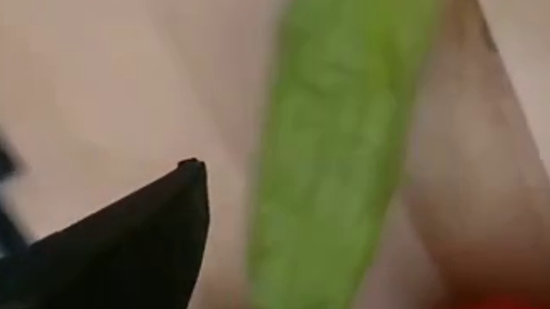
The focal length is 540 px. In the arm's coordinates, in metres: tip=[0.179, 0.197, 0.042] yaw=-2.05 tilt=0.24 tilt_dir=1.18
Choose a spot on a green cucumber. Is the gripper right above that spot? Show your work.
Green cucumber: at (332, 130)
Spot straight below the gripper: (416, 120)
Error right in the image ≈ -0.018 m
Error up in the image ≈ 0.001 m
Image right, in the arm's axes = (cos(yaw), sin(yaw)) = (cos(-2.05), sin(-2.05)) = (-0.461, -0.887)
Image up, in the arm's axes = (-sin(yaw), cos(yaw)) = (0.887, -0.461)
Move = error right × image right + error up × image up = -0.018 × (-0.461, -0.887) + 0.001 × (0.887, -0.461) = (0.009, 0.016) m
New position = tip + move = (0.179, 0.197) + (0.009, 0.016) = (0.188, 0.213) m
Distance to move = √(0.009² + 0.016²) = 0.018 m
Lined up (within 0.02 m)? 0.018 < 0.02, so yes
